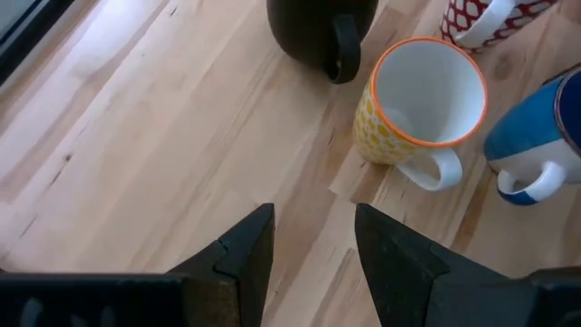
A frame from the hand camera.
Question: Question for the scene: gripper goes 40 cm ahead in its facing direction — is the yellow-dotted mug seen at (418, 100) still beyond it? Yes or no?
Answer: No.

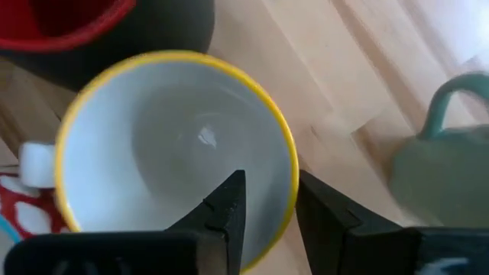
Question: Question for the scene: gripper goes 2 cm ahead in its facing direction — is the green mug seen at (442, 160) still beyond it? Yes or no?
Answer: Yes.

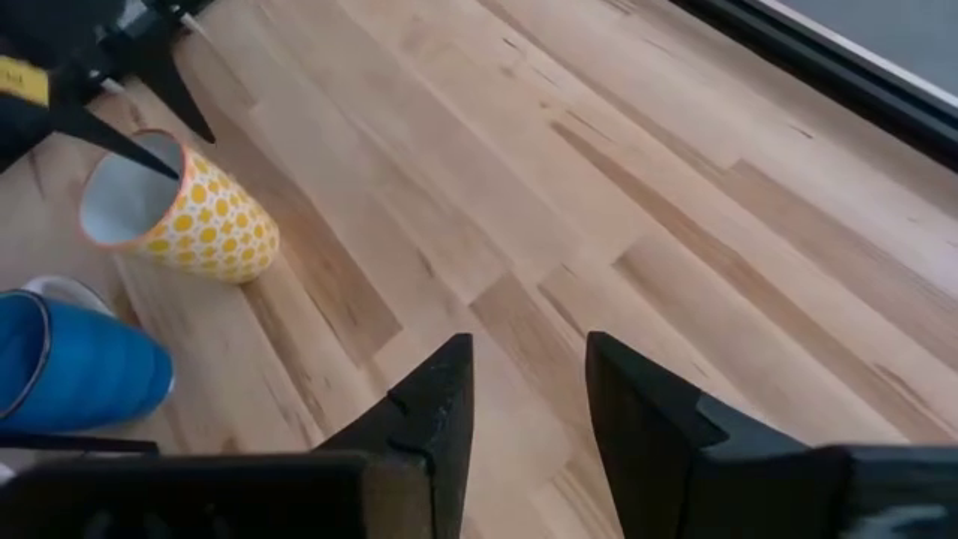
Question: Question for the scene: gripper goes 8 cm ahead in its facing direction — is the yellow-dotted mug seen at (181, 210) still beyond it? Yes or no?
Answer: Yes.

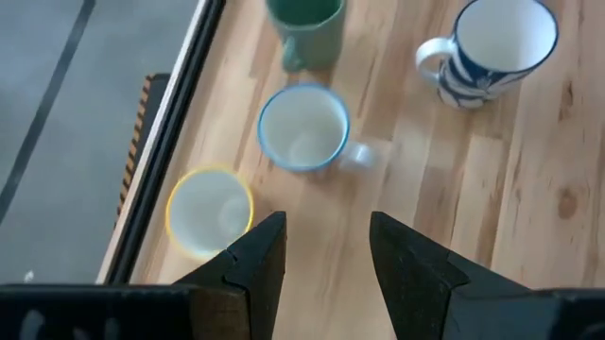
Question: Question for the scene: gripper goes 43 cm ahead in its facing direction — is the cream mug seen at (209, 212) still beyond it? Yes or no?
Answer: No.

